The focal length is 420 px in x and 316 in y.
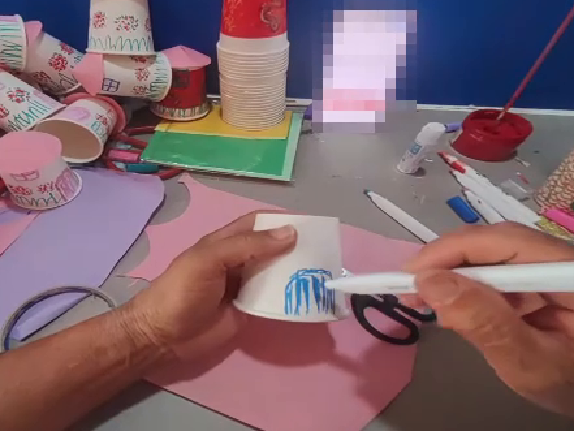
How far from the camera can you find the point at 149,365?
0.24m

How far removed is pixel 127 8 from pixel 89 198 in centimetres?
23.6

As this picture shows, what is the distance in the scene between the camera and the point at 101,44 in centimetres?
34.2

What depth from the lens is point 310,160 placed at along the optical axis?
45.0 centimetres

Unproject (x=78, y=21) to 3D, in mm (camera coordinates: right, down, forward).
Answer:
(-208, -258, 363)

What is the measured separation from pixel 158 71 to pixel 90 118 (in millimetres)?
96

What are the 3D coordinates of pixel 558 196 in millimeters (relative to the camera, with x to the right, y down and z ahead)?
(238, -26, 414)

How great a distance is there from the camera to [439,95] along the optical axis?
1.513 feet

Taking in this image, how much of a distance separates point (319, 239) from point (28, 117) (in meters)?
0.30

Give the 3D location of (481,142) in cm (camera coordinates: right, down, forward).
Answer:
(19.8, -10.3, 45.8)

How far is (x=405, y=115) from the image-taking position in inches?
20.11

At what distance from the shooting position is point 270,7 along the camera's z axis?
1.127ft

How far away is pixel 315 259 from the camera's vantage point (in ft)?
0.83

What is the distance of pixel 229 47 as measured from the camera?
1.231 ft

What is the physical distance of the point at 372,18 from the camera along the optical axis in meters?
0.40
